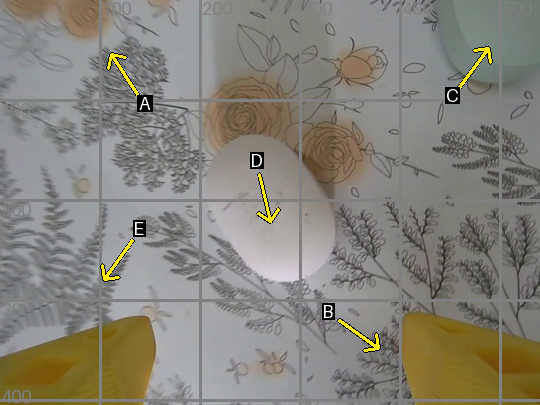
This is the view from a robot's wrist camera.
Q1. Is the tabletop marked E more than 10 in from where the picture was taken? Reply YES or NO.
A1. NO

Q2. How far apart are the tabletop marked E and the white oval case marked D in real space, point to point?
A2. 4.0 in

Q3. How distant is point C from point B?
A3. 4.7 in

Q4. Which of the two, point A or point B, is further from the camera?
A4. point A

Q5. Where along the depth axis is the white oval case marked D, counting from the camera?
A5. 5.0 in

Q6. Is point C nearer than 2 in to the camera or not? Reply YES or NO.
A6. NO

